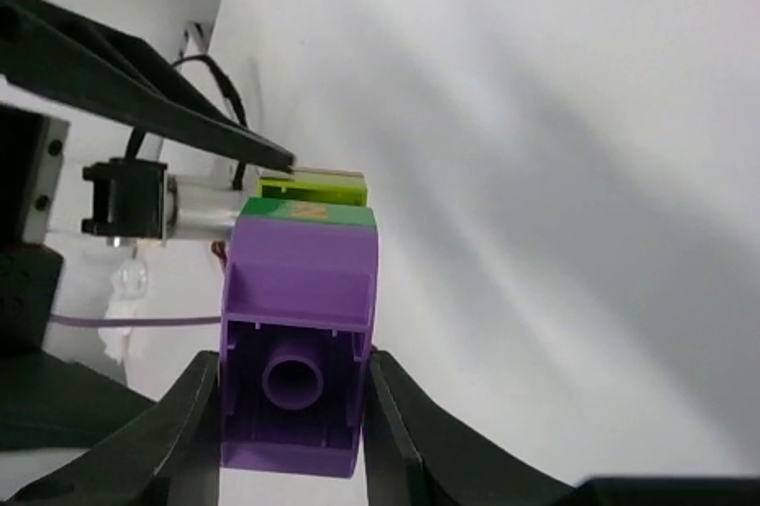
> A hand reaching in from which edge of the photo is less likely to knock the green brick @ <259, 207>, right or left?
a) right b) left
a) right
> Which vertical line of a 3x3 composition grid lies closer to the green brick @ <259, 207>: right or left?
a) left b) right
a) left
